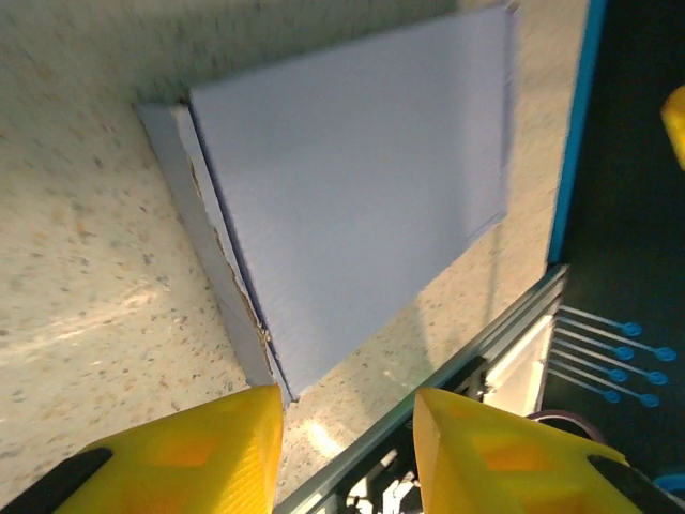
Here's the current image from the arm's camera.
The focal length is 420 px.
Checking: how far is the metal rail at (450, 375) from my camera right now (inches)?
14.8 in.
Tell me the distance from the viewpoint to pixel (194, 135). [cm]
12.4 cm.
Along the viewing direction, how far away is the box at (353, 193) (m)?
0.178 m.
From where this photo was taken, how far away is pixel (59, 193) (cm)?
12.9 cm.
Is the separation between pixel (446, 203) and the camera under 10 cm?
No.
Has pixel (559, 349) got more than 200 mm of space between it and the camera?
Yes.
